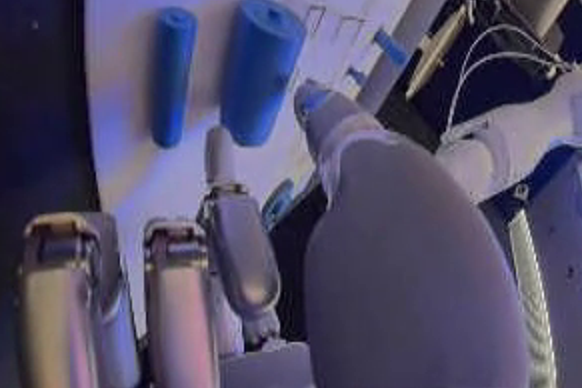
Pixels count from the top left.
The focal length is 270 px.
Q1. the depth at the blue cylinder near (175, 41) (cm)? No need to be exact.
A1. ~9 cm

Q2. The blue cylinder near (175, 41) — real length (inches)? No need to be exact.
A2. ~2 in

